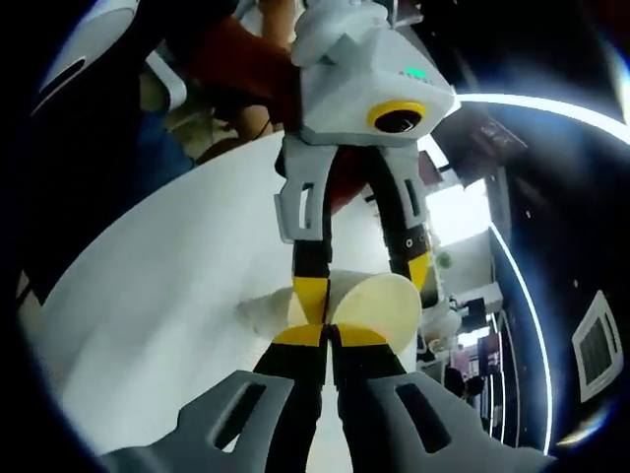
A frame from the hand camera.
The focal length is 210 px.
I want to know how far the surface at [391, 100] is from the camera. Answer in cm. 6.8 cm
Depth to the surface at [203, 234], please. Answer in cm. 24.0 cm
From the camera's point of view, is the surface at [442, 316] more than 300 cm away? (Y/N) N
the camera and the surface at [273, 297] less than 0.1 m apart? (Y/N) N
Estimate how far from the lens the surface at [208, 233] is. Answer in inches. 9.8 in
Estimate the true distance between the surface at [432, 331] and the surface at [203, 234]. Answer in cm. 232.5 cm
